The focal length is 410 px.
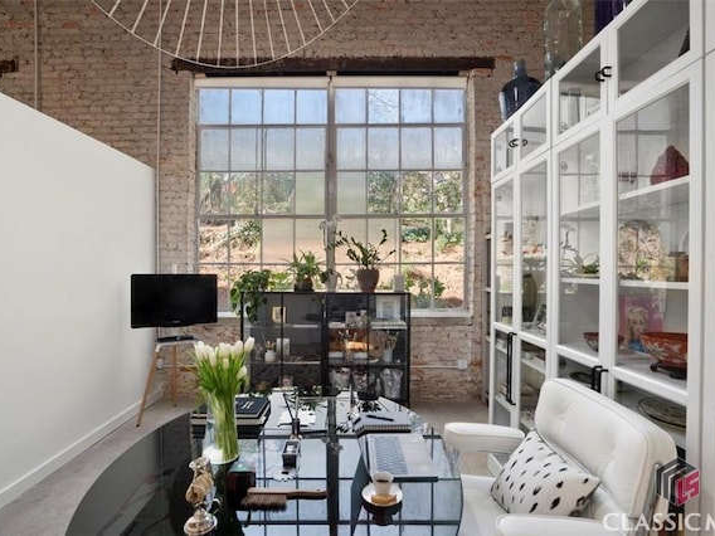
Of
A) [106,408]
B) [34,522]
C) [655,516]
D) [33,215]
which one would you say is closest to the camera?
[655,516]

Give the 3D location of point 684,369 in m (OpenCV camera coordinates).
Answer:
(1.18, 0.37, 1.49)

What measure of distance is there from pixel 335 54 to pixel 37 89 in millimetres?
3089

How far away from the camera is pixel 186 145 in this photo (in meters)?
4.26

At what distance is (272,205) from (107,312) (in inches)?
73.4

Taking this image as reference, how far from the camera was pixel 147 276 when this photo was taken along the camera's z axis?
140 inches

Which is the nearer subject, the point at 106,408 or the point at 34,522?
the point at 34,522

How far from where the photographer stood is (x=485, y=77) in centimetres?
422

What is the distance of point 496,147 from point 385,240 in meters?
1.55

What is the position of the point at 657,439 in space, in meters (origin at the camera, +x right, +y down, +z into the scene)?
(0.89, 0.51, 1.22)

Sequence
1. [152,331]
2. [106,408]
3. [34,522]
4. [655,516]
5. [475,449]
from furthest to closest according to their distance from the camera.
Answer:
[152,331], [106,408], [34,522], [475,449], [655,516]

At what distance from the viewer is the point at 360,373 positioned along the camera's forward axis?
12.8 ft

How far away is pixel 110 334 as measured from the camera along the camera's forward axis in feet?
11.4

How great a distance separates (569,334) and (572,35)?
1.82m

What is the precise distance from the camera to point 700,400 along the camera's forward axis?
1.33 meters

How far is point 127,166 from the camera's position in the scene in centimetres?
376

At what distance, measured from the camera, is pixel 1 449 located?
2.37 metres

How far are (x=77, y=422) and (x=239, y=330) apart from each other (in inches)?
60.7

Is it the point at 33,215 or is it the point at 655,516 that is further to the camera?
the point at 33,215

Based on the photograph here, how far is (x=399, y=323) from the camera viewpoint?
3.94 metres

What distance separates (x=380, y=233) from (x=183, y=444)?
3040mm

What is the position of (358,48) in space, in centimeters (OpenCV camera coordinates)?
(1, -226, 421)
